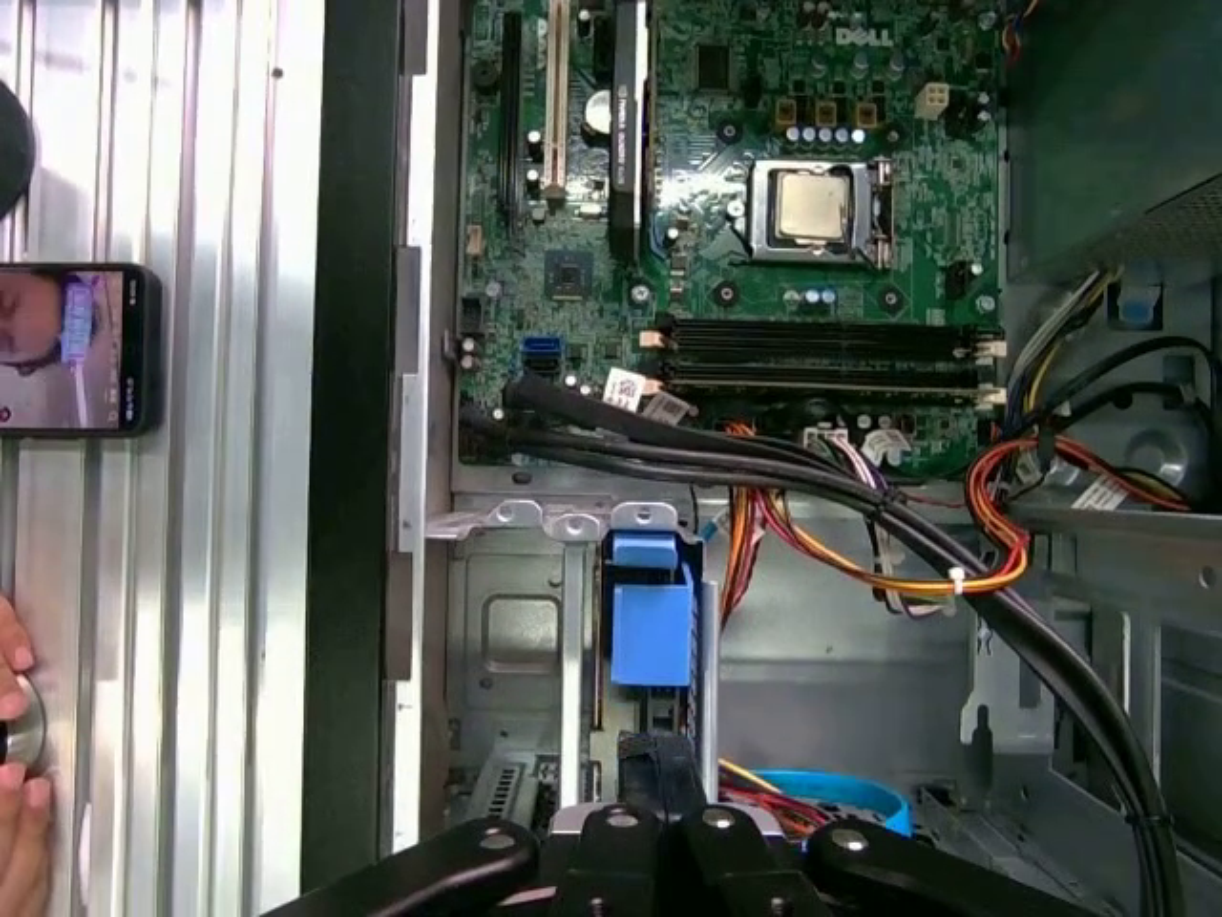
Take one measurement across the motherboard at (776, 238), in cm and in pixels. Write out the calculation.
Physical span ≈ 24.3 cm
Edge pixels: (464, 238), (999, 238)
Apparent span = 999 - 464 = 535 px
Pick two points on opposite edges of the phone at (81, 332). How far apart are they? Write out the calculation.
Physical span ≈ 7.8 cm
Edge pixels: (81, 264), (81, 436)
Apparent span = 436 - 264 = 172 px
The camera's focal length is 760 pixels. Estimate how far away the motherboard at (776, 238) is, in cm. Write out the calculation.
Depth = focal length · physical span / apparent span = 760 · 24.3 / 535 = 34.5 cm
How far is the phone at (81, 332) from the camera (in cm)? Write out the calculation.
Depth = focal length · physical span / apparent span = 760 · 7.8 / 172 = 34.5 cm
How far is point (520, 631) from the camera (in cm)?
34.9
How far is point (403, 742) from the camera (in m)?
0.186
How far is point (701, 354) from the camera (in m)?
0.330
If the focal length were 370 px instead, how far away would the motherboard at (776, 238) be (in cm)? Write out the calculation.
Depth = focal length · physical span / apparent span = 370 · 24.3 / 535 = 16.8 cm
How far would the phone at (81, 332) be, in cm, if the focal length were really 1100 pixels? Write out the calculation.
Depth = focal length · physical span / apparent span = 1100 · 7.8 / 172 = 49.9 cm
